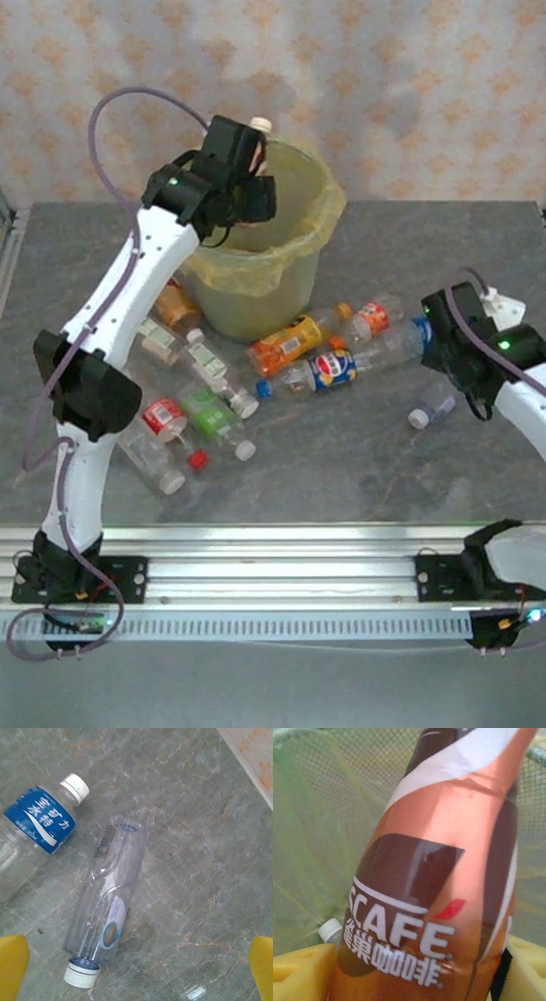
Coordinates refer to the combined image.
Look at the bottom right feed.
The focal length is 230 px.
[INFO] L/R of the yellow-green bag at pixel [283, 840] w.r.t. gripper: left
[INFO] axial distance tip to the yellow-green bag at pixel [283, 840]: 0.080 meters
